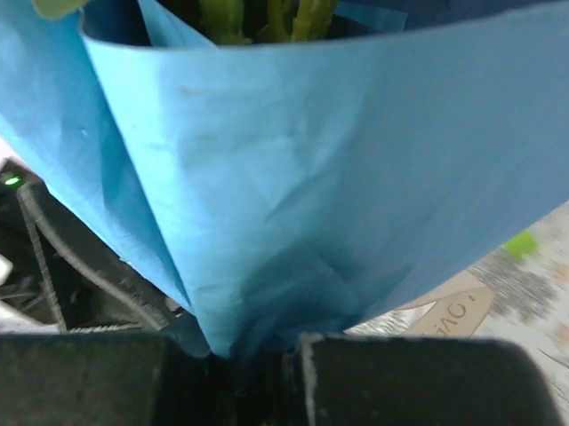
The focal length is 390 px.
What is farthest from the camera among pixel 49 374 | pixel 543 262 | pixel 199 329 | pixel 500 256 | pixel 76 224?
pixel 500 256

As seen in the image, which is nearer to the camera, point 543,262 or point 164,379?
point 164,379

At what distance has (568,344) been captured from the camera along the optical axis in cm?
34.2

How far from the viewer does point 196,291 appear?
7.3 centimetres

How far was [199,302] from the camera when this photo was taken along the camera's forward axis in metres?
0.074

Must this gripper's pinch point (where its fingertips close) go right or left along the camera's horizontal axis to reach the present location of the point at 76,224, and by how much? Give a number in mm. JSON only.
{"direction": "left", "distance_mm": 88}

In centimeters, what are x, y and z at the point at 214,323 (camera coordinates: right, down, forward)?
(-1.4, 2.2, 7.5)

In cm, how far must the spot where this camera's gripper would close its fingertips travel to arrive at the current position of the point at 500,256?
36.0

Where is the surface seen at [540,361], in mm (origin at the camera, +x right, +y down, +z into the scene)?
(222, 130, 349)

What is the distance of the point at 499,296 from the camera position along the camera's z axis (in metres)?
0.398

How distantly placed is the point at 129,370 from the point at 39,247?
7.29 inches

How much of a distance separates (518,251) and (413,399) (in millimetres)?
435

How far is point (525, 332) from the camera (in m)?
0.367

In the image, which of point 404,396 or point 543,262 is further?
point 543,262

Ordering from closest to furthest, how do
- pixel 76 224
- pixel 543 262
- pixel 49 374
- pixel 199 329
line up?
pixel 49 374 < pixel 199 329 < pixel 76 224 < pixel 543 262

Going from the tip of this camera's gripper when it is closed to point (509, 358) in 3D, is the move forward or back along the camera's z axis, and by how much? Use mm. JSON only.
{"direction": "back", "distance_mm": 115}

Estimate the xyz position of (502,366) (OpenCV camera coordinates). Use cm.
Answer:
(1.8, 1.3, 3.3)

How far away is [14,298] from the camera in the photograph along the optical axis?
296 millimetres

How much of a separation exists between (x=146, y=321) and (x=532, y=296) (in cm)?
36.6

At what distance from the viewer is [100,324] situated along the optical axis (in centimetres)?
18.8

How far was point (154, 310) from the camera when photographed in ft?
0.535

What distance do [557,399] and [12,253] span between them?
0.440 m

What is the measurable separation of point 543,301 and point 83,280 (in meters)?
0.391

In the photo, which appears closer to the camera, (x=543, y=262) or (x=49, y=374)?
(x=49, y=374)

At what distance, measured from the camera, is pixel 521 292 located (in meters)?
0.388

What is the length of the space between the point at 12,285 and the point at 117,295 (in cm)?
18.9

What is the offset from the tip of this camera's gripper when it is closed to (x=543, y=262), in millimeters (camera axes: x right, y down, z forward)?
(262, 28, 240)
